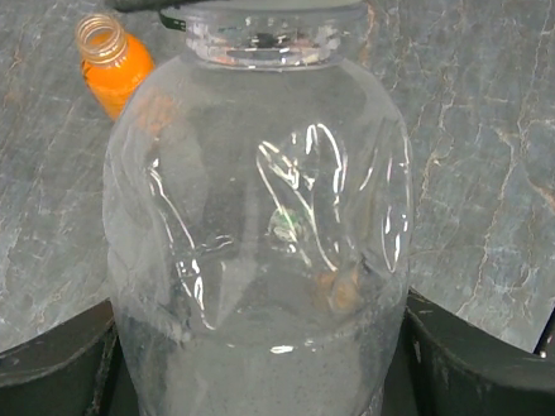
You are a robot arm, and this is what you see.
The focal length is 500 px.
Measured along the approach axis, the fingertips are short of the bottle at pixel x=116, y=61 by 0.286 m.
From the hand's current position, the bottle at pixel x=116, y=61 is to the left.
